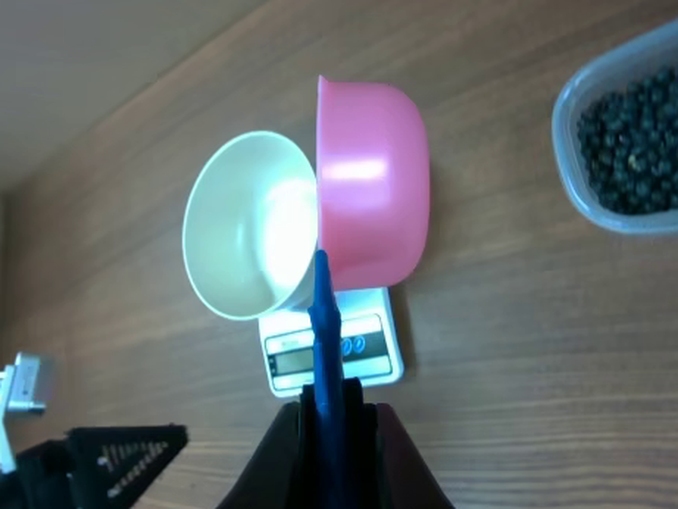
Prompt: I need the depth offset of the surface at <172, 116> relative to the surface at <506, 487>, please. Report lengths in millimeters.
Response: 308 mm.

Prompt: If I drew a straight line from the surface at <187, 352> to the surface at <575, 474>, how long would it be (millimeters)?
Response: 446 mm.

Prompt: Compute the depth of the surface at <221, 152> in camera coordinates. Report lengths in millimeters.
Response: 448 mm.

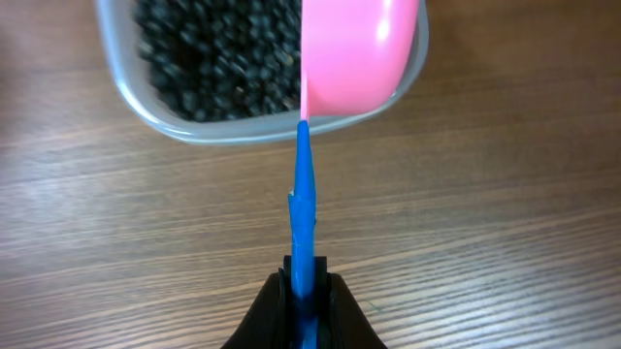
Prompt: I need the depth offset of the surface at <197, 64> relative to the surface at <349, 294>, please. Report lengths in millimeters.
Response: 103 mm.

Prompt: If I drew a straight line from the surface at <349, 294> to the surface at <197, 64>, how long would it be (millimeters)?
Response: 157 mm.

Prompt: Compute the depth of the surface at <281, 321> in camera coordinates. Report lengths in millimeters.
Response: 69 mm.

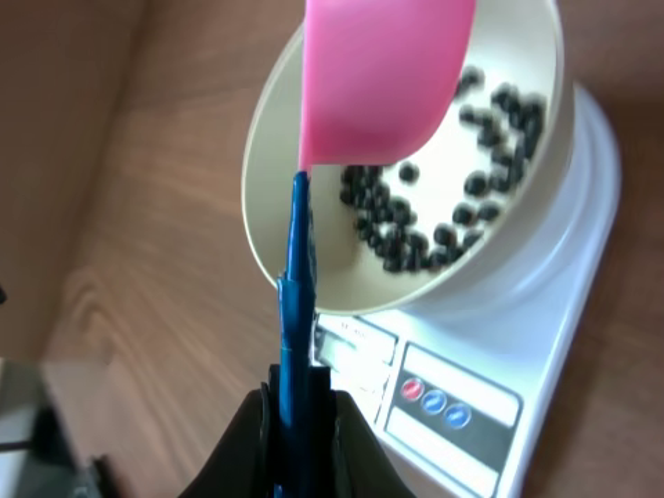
Prompt: I need the depth offset of the surface at <197, 374> relative to the surface at <382, 267>, please. Report lengths in millimeters.
Response: 190 mm.

Prompt: If I drew a straight line from the surface at <257, 177> to the surface at <197, 374>, how long would it be (millimeters)?
Response: 264 mm.

Prompt: Compute the depth of the surface at <257, 219> in camera coordinates. Report lengths in millimeters.
Response: 247 mm.

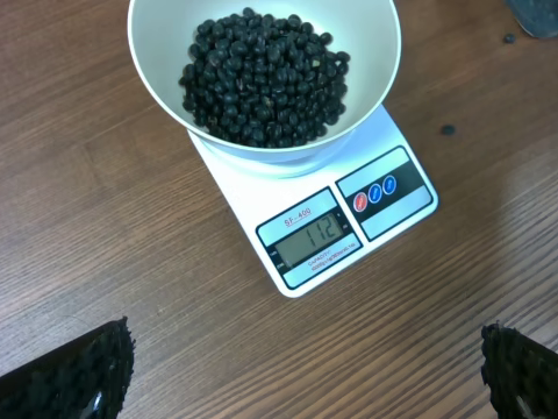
Prompt: If I drew a straight line from the surface at <149, 47> to the surface at <222, 246>, how long would it be (millimeters)?
Response: 150 mm.

Prompt: Compute the depth of the surface at <149, 47> in camera coordinates. Report lengths in millimeters.
Response: 244 mm.

